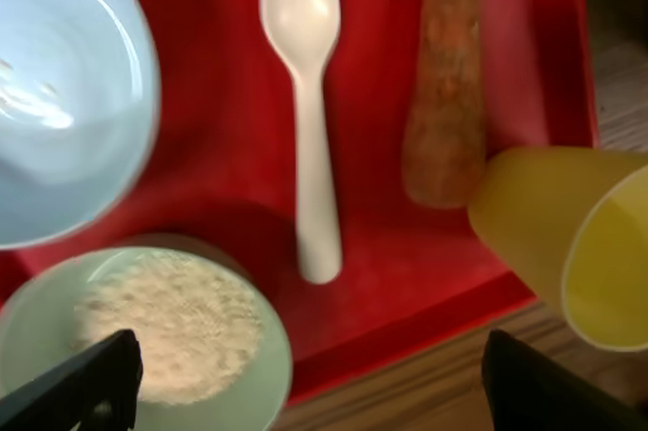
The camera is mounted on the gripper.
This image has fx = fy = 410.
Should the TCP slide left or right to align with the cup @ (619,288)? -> right
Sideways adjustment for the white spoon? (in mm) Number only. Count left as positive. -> 6
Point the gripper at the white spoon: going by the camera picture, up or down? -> up
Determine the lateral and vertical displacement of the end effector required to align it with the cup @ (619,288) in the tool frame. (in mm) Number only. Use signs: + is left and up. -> -129, -34
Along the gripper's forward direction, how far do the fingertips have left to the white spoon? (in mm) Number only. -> 114
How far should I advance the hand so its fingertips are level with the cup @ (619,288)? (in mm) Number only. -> 67
